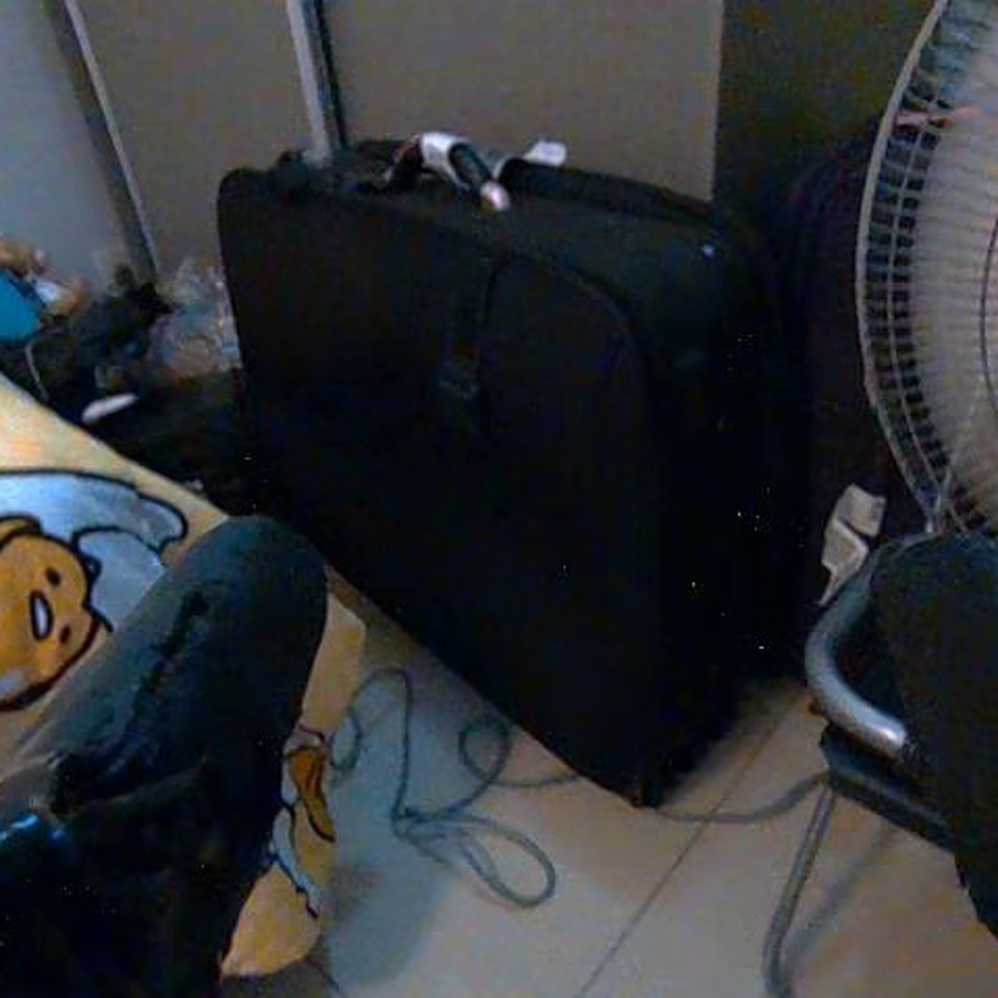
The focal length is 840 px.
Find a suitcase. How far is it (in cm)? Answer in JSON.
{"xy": [522, 410], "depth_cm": 66.8}
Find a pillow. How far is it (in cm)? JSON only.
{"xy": [23, 539], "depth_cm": 49.1}
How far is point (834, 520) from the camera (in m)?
0.74
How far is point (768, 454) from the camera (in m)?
0.70
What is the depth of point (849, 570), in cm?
72.5
